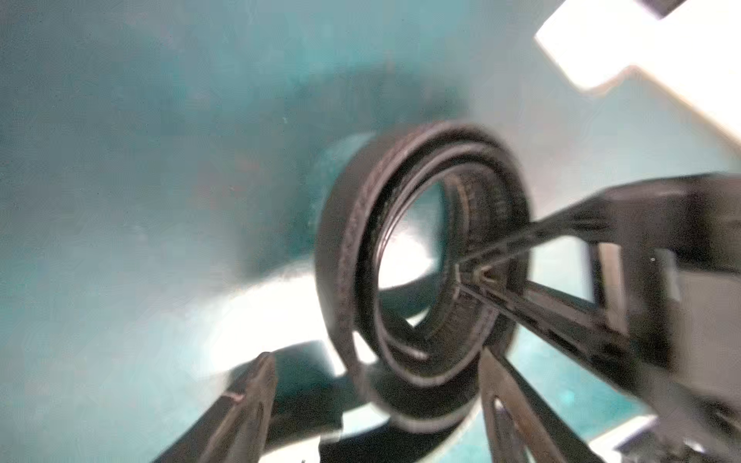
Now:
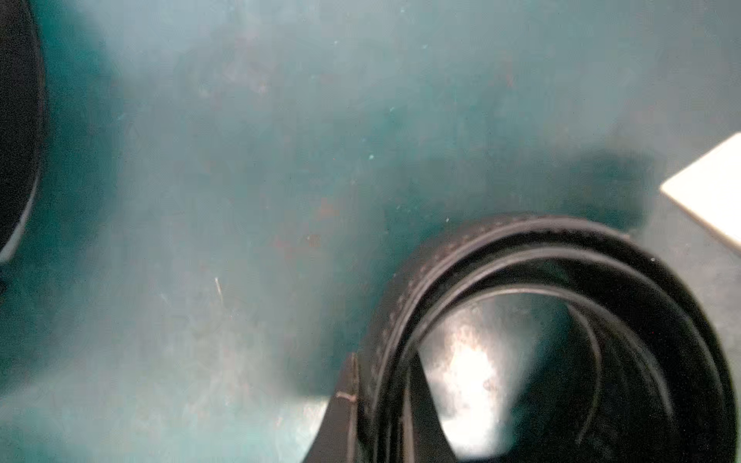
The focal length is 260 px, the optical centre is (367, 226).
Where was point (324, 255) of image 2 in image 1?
[258, 209]
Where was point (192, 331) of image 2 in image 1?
[132, 278]
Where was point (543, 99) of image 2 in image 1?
[419, 101]
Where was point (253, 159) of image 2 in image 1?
[187, 123]
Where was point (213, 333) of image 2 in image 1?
[155, 278]
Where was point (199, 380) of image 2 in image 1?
[144, 319]
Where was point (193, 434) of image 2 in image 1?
[142, 363]
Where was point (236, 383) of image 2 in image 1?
[182, 317]
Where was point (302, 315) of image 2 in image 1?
[241, 257]
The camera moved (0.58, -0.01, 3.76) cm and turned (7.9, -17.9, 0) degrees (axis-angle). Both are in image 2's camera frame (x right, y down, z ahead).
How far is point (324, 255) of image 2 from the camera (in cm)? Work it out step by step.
Same point in image 1: (258, 209)
Lens distortion: small
Corrected for the turn = (258, 209) rotated by (-7.9, 17.9, 0) degrees = (345, 245)
Disparity in x = 345 - 324 = 21 px
Pixels from centre = 345 - 367 = -22 px
Depth = (focal length × move right - pixels from centre × move ahead) / disparity = (260 × 0.58 - (-22) × 3.76) / 21 = (150.8 - (-82.72)) / 21 = 233.52 / 21 = 11.1 cm
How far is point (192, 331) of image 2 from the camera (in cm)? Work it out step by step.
Same point in image 1: (132, 278)
Lens distortion: small
Corrected for the turn = (132, 278) rotated by (-7.9, 17.9, 0) degrees = (245, 303)
Disparity in x = 245 - 192 = 53 px
Pixels from centre = 245 - 367 = -122 px
Depth = (focal length × move right - pixels from centre × move ahead) / disparity = (260 × 0.58 - (-122) × 3.76) / 53 = (150.8 - (-458.72)) / 53 = 609.52 / 53 = 11.5 cm
